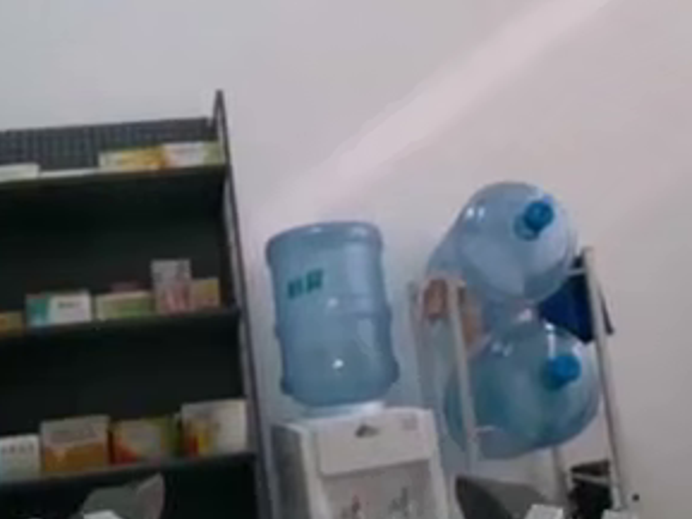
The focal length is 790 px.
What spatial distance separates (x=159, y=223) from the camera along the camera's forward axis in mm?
1903

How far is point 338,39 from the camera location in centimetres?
208.6

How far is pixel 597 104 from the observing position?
224.8 cm

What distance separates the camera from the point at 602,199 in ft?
7.26

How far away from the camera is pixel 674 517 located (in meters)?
2.14

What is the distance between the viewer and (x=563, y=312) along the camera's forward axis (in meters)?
1.83

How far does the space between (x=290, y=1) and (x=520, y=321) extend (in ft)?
3.28

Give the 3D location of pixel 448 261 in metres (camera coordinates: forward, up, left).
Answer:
(1.799, -0.008, -0.226)

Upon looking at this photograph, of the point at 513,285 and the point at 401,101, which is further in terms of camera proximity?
the point at 401,101

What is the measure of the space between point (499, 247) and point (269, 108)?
0.70 metres

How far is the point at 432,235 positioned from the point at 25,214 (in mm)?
1004

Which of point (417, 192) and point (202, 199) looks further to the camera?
point (417, 192)

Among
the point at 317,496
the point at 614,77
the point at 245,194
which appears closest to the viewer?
the point at 317,496

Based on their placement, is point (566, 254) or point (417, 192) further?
point (417, 192)

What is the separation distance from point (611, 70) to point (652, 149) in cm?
24.4

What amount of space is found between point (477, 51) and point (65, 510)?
5.119 ft

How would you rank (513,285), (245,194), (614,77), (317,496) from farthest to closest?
(614,77), (245,194), (513,285), (317,496)

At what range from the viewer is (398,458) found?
62.16 inches

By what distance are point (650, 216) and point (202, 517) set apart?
1.44 m

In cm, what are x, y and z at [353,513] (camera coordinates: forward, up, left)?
(155.6, -50.6, -1.3)

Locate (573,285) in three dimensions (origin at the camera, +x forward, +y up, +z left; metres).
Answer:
(1.809, -0.061, -0.502)

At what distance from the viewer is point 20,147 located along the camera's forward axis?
1.83 meters

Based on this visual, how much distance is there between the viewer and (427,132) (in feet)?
6.92
